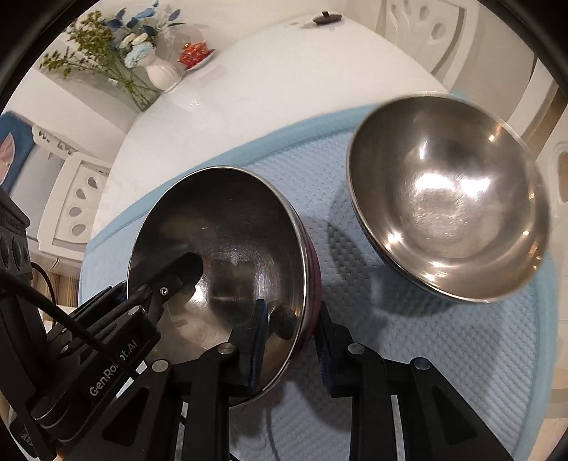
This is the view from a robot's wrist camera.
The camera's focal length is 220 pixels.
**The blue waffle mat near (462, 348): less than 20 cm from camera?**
yep

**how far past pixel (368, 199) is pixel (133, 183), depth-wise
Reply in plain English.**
The gap is 23.7 cm.

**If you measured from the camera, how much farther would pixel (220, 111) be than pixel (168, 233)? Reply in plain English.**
15.1 cm behind.

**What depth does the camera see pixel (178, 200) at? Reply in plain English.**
That's 12.0 cm.

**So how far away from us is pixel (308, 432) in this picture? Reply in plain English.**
About 11.5 cm from the camera.

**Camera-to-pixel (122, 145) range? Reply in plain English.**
49.9 cm from the camera.

